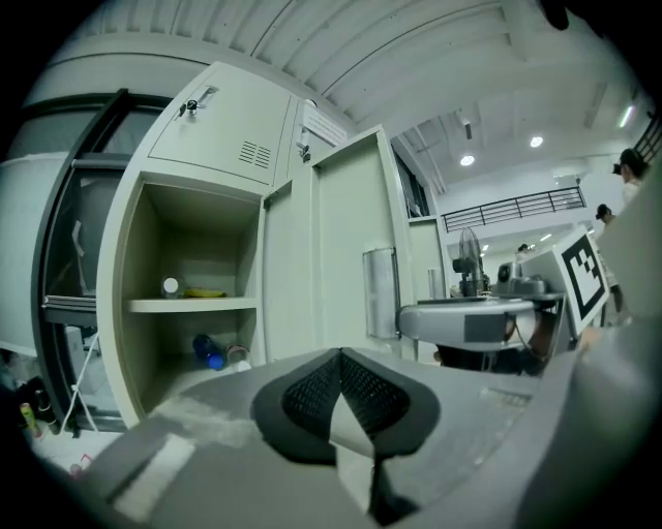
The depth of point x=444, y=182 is 464 centimetres.
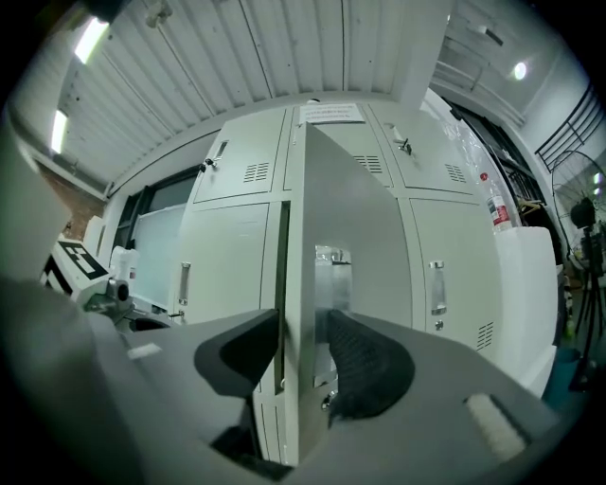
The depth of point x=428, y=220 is 26 centimetres.
